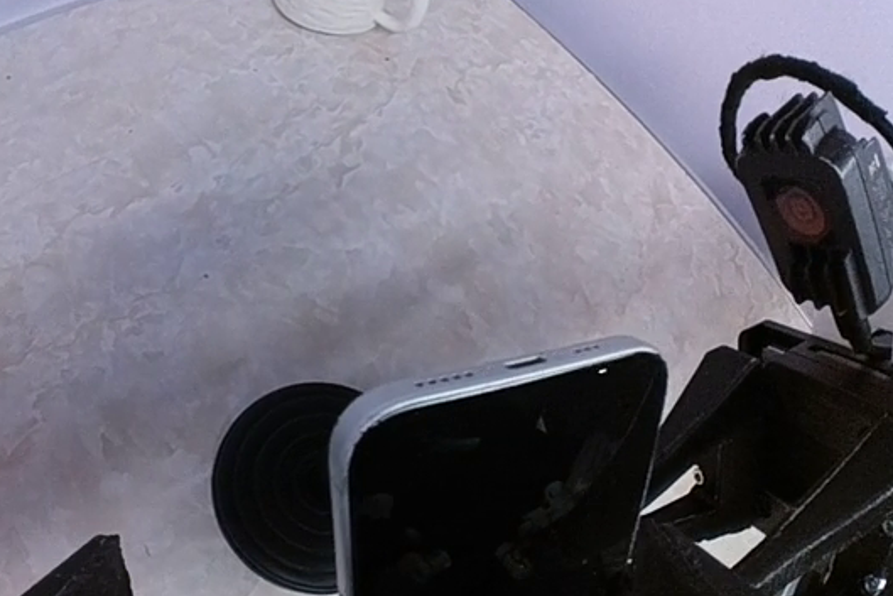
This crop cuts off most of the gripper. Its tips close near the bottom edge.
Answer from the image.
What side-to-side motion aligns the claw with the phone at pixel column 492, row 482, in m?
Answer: right 0.018m
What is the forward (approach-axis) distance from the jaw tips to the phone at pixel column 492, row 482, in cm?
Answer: 0.6cm
